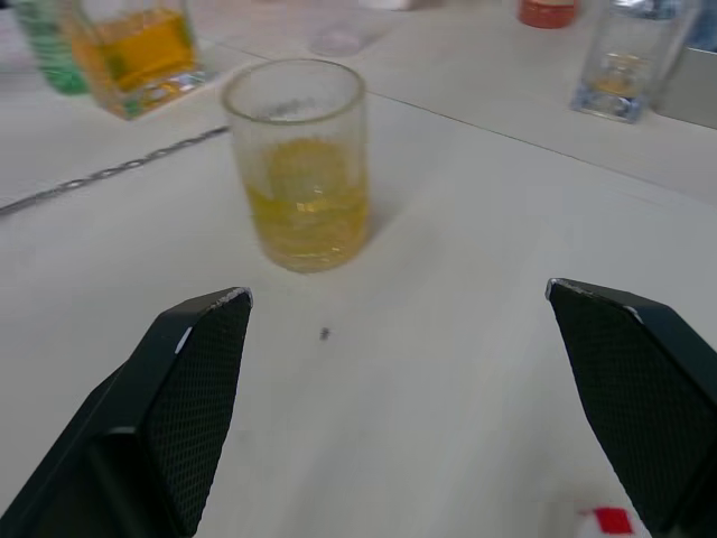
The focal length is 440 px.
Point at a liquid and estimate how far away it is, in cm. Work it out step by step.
Location: (289, 213)
Opposite edges: (254, 218), (366, 190)
Span in pixels = sqrt((366 - 254)^2 + (218 - 190)^2) = 115 px
Physical span ≈ 6.3 cm
Distance from the camera = focal length * physical span / span in pixels = 440 * 6.3 / 115 = 24.1 cm
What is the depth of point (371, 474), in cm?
17.5
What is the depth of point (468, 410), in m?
0.189
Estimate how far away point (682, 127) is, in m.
0.359
